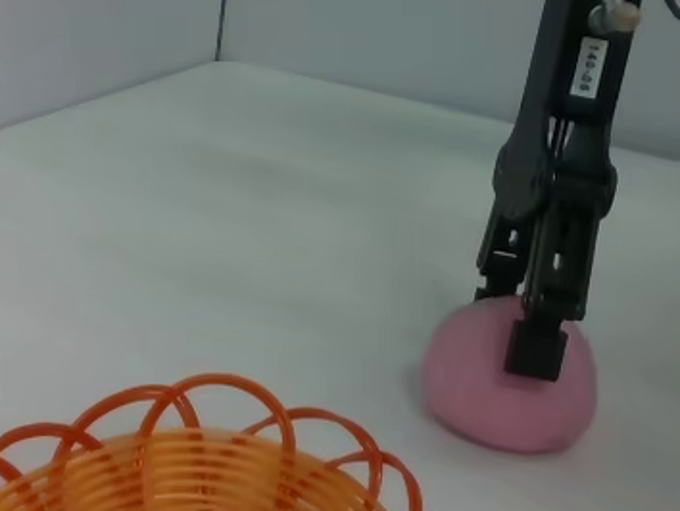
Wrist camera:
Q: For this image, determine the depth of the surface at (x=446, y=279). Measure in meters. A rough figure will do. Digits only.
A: 0.62
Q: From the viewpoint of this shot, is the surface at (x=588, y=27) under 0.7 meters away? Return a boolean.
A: true
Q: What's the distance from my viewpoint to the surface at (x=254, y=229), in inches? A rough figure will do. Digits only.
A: 25
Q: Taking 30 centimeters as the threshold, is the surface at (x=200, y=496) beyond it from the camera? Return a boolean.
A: true
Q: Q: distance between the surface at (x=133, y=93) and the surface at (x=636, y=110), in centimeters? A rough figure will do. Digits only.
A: 39
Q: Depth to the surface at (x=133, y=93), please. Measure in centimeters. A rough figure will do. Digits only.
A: 87
